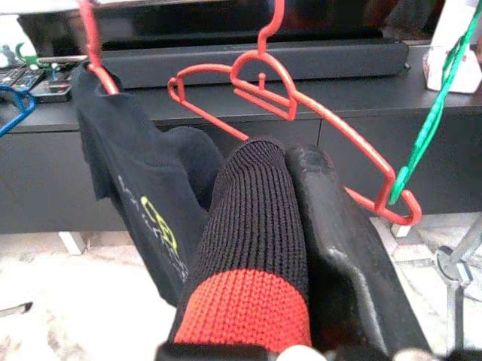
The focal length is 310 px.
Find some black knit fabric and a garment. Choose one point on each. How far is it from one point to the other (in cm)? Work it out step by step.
Black knit fabric: at (253, 232), depth: about 5.9 cm
Garment: at (245, 296), depth: about 5.7 cm
Gap across the image: about 1.2 cm
Depth gap = 5.9 - 5.7 = 0.2 cm
Distance = sqrt(gap across the image^2 + depth gap^2) = sqrt(1.2^2 + 0.2^2) = 1.2 cm
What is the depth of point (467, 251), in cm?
61.8
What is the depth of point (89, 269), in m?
1.05
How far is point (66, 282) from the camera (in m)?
1.01
